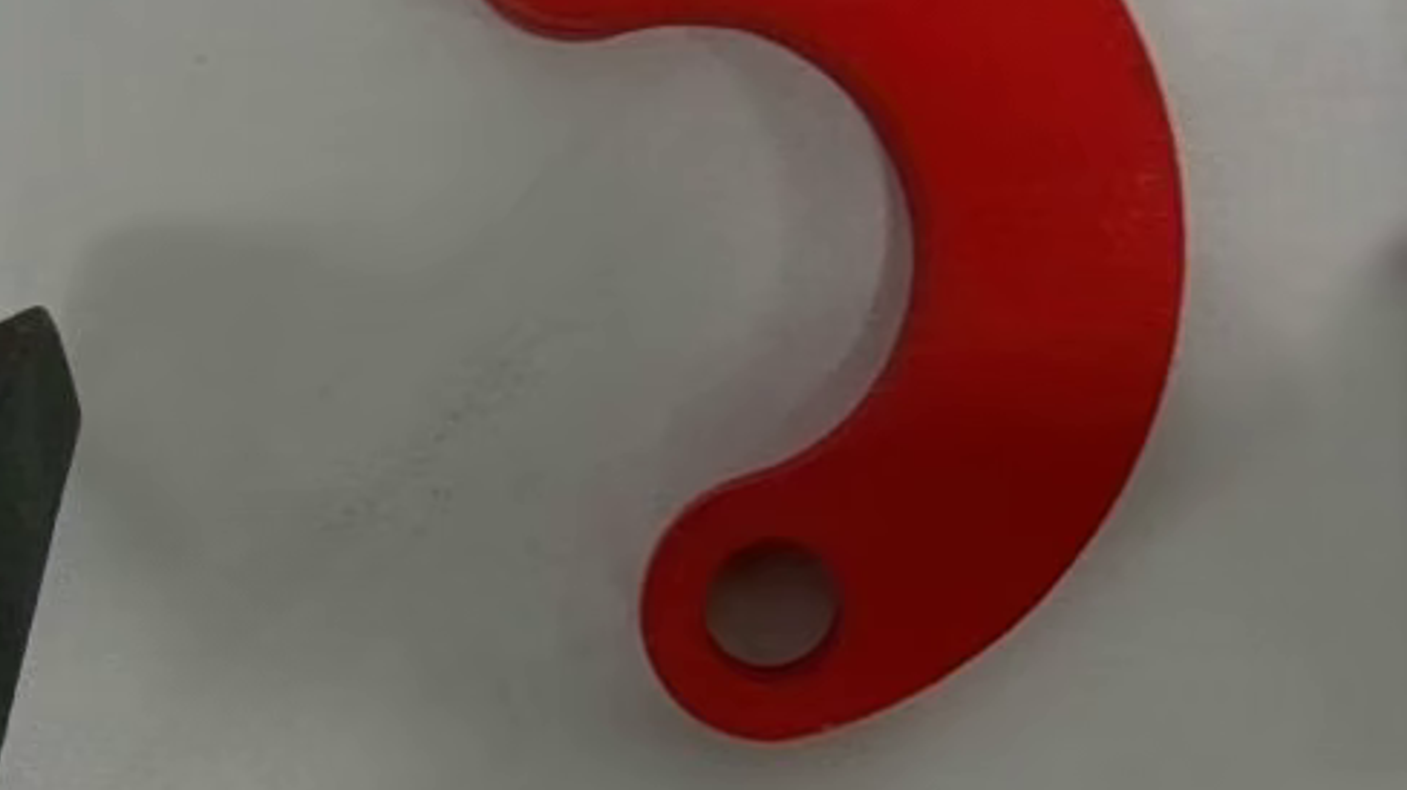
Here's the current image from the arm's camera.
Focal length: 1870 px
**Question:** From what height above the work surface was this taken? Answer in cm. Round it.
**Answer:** 13

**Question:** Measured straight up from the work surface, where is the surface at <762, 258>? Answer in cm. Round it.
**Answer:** 0

